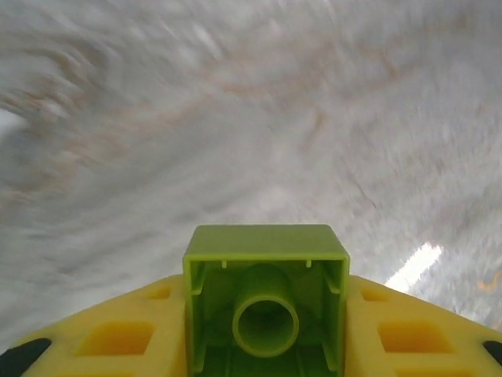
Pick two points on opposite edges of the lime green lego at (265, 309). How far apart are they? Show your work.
Physical span ≈ 2.9 cm
Opposite edges: (186, 309), (344, 309)
Apparent span = 344 - 186 = 158 px
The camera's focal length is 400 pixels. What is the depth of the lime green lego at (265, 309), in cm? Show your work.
Depth = focal length * physical span / apparent span = 400 * 2.9 / 158 = 7.3 cm
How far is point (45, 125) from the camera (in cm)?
18.3
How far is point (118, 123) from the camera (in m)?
0.187
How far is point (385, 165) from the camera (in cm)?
20.0
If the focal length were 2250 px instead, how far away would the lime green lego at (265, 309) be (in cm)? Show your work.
Depth = focal length * physical span / apparent span = 2250 * 2.9 / 158 = 41.3 cm
